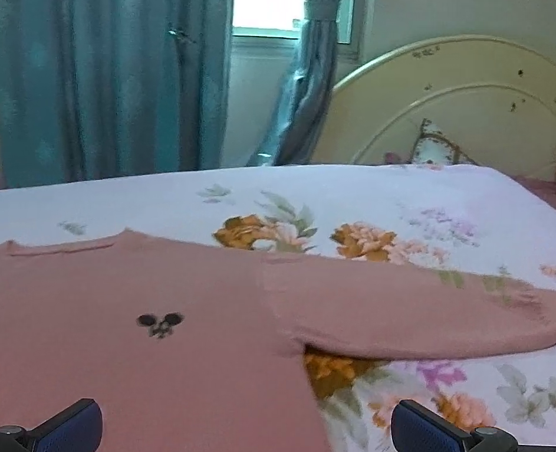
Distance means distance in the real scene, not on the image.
line length the spot at 523,159 to the spot at 217,38	1405 millimetres
line length the spot at 190,197 to the spot at 17,374	406 millimetres
line length the spot at 428,148 to the spot at 490,251	1061 millimetres
the spot at 523,159 minus the spot at 190,197 depth	1103 millimetres
depth order the spot at 428,148 vs the spot at 217,38 - farther	The spot at 428,148
the spot at 17,374 or the spot at 490,251 nearer camera	The spot at 17,374
